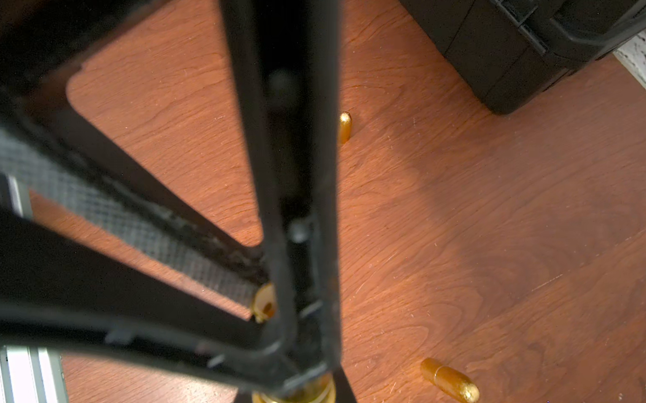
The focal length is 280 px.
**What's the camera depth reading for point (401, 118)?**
347 millimeters.

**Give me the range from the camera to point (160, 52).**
364 millimeters.

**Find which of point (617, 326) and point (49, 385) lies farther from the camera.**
Point (617, 326).

